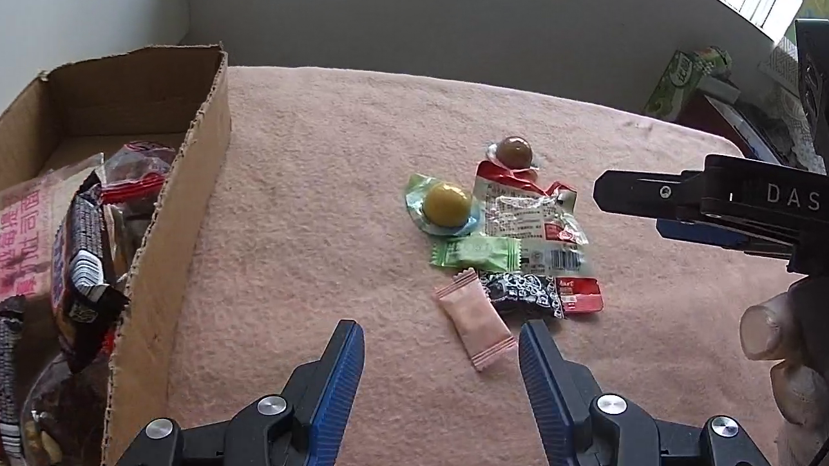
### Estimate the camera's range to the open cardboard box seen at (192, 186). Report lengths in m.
0.16 m.

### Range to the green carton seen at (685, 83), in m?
0.80 m.

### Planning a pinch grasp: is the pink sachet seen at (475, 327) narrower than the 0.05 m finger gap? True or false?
True.

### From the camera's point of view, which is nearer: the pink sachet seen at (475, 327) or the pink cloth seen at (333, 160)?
The pink sachet.

